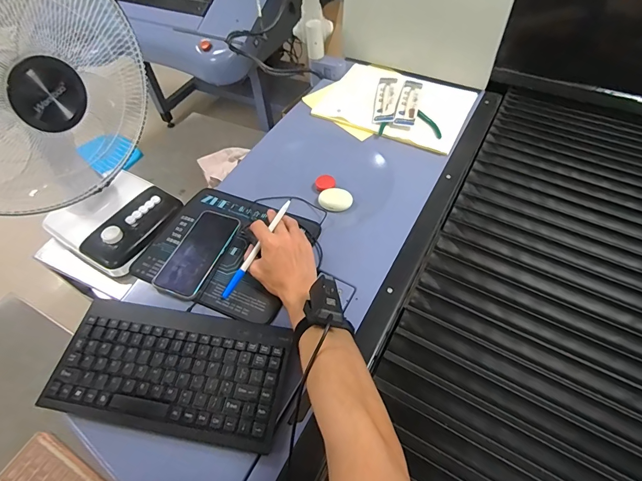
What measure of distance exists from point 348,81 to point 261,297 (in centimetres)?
59.1

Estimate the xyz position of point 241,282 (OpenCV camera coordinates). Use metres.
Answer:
(-0.120, 0.063, 0.536)

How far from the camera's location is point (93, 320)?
49.0 centimetres

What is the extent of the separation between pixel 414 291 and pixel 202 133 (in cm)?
96.6

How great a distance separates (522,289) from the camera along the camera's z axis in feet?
1.812

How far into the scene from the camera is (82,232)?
0.921 meters

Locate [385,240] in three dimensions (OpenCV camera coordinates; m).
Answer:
(0.108, 0.000, 0.598)

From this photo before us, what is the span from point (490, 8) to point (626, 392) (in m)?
0.718

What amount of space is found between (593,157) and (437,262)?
425mm

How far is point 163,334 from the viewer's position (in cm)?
47.7

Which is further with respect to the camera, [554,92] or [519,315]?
[554,92]

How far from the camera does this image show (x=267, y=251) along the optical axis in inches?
19.97

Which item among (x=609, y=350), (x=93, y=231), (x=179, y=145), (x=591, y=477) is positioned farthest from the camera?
(x=179, y=145)

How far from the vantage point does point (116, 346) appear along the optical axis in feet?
1.547

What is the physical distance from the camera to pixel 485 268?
57.4cm

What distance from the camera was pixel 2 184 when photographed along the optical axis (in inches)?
27.22

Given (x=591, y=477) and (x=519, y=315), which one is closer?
(x=591, y=477)

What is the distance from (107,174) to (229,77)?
0.733 metres

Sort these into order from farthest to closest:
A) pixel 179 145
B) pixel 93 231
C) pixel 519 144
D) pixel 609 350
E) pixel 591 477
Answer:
pixel 179 145
pixel 93 231
pixel 519 144
pixel 609 350
pixel 591 477

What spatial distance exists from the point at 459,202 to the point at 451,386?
0.321 meters

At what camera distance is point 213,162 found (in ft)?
3.573

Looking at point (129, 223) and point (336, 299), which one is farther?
point (129, 223)

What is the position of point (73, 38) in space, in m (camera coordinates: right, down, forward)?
(-0.468, -0.383, 0.677)
